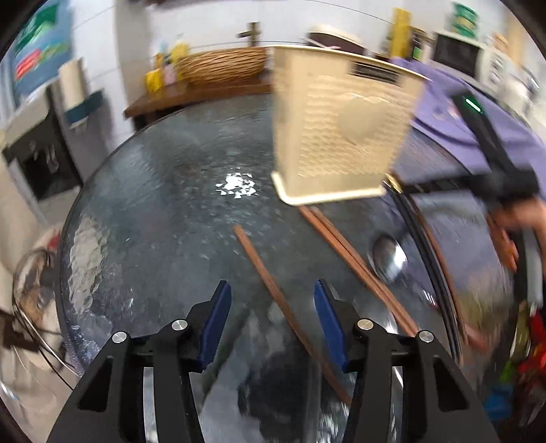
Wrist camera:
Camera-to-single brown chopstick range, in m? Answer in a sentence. From the lens, the single brown chopstick is about 0.159 metres away.
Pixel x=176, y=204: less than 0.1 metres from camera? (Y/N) N
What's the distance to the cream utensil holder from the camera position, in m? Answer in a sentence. The cream utensil holder has a depth from the camera of 0.158 metres.
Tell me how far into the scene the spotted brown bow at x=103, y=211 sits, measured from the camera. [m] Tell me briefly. There isn't a spotted brown bow in this view.
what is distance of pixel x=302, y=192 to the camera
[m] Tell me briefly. The distance from the camera to pixel x=302, y=192 is 0.204 metres.
